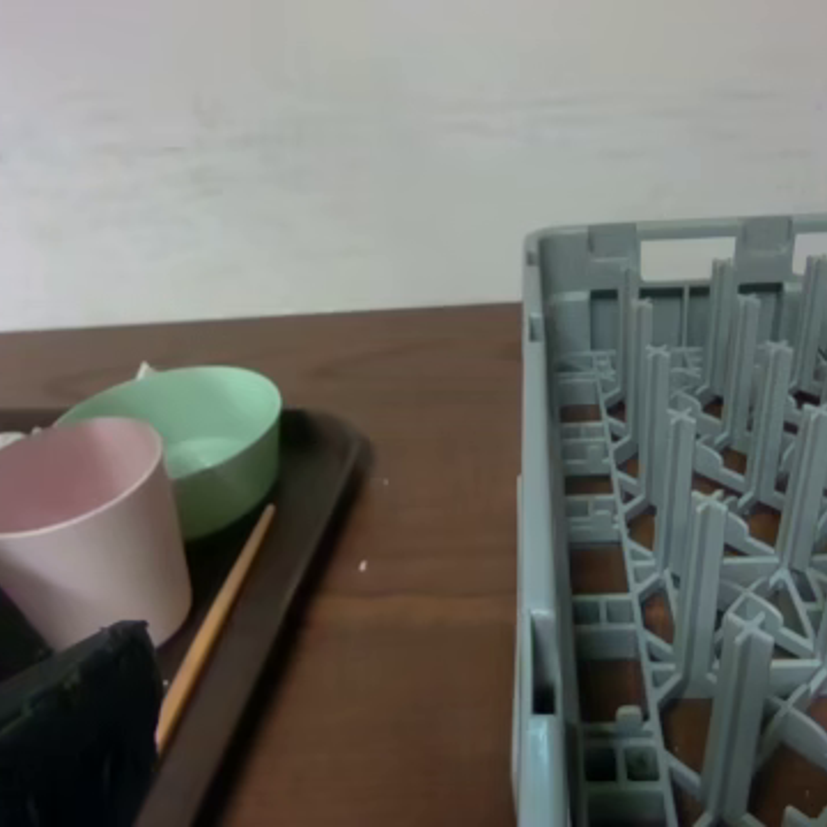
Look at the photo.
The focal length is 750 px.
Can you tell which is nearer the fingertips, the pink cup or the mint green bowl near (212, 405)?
The pink cup.
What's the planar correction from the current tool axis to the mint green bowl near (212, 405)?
Left 176 mm / down 106 mm.
